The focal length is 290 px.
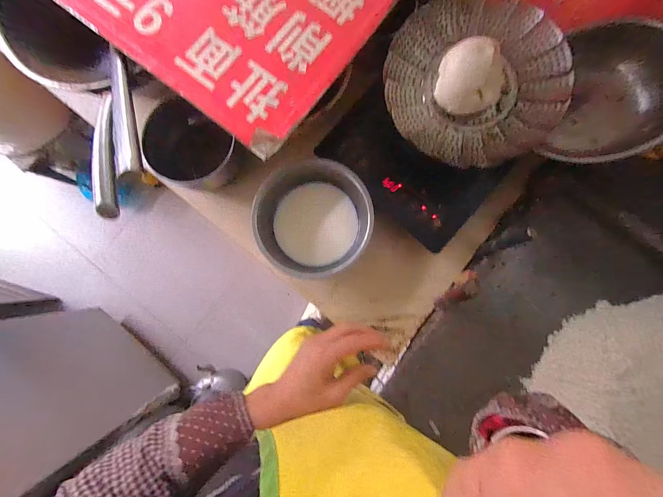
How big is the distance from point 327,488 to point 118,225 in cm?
170.7

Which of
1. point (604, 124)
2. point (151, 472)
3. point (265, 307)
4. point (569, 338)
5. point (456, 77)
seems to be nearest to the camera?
point (151, 472)

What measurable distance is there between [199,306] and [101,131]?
1167mm

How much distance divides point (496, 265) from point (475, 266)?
38mm

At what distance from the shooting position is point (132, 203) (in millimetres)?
1386

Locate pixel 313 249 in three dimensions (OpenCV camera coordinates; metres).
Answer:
(-0.036, 0.001, 0.567)

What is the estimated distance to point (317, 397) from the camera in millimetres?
311

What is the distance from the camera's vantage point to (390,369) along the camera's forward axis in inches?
21.23

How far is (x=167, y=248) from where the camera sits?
4.814 ft

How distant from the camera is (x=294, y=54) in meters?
0.424

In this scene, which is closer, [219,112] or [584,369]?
[219,112]

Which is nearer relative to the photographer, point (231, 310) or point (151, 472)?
point (151, 472)

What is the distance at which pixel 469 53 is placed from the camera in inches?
14.71

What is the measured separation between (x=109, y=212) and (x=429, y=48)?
0.533m

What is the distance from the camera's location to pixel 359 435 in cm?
25.2

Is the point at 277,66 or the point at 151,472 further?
the point at 277,66

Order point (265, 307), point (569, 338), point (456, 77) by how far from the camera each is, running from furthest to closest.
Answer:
point (265, 307) → point (569, 338) → point (456, 77)

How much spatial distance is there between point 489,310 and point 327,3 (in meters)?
0.590

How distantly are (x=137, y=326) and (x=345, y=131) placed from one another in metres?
1.514

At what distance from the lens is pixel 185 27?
0.432 metres

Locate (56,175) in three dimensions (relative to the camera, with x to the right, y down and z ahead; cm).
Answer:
(-133.8, -35.4, 138.9)

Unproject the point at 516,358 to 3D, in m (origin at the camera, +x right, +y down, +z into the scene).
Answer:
(0.347, 0.206, 0.534)

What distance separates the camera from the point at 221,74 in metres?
0.420
